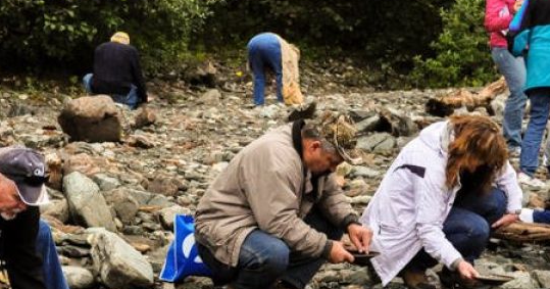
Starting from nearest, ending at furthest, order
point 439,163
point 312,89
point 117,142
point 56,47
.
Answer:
point 439,163
point 117,142
point 56,47
point 312,89

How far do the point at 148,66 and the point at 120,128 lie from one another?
27.8 feet

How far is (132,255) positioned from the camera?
8873mm

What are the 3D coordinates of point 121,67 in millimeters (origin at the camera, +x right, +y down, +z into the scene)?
(-2263, -1133, 19061)

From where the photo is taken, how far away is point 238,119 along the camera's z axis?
17.9 meters

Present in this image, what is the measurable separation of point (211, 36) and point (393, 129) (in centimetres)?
1268

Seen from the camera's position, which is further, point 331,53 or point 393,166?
point 331,53

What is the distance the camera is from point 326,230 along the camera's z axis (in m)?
8.69

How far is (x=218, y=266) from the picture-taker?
8258 millimetres

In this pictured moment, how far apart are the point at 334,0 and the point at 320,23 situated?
73cm

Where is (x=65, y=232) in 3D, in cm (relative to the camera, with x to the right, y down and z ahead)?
(-160, 67, 983)

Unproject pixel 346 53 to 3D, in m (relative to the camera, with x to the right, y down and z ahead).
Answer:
(1.65, -2.11, 30.21)

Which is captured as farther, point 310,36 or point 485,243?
point 310,36

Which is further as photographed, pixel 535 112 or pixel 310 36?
pixel 310 36

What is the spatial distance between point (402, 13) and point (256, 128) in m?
12.8

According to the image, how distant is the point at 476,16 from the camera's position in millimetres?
26904

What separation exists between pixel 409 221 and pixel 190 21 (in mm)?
15188

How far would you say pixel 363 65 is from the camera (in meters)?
29.8

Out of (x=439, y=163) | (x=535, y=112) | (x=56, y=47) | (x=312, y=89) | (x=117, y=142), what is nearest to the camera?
(x=439, y=163)

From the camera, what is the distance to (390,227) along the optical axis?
880cm

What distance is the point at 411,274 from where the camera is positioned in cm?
924

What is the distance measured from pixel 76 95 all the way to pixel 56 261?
1413 cm

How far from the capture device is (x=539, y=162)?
13935 millimetres
